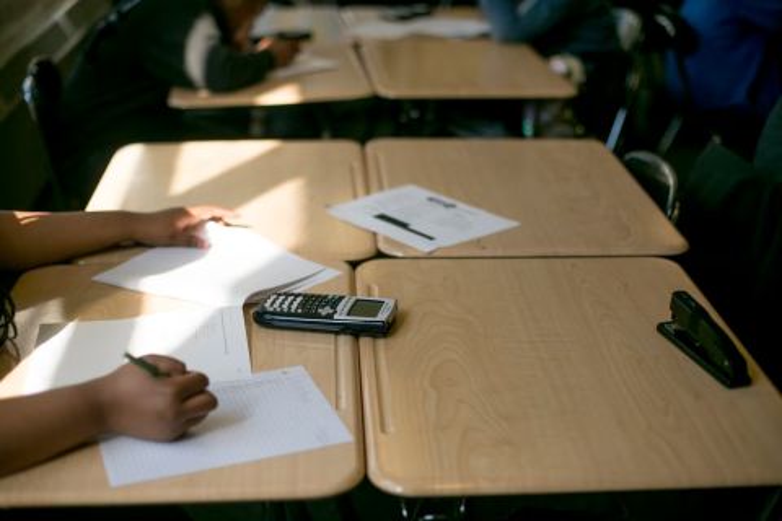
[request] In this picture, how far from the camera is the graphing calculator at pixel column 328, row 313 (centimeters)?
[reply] 146.0
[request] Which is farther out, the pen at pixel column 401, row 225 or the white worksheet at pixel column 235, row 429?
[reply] pen
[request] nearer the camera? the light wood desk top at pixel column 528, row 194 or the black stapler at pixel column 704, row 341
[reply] black stapler
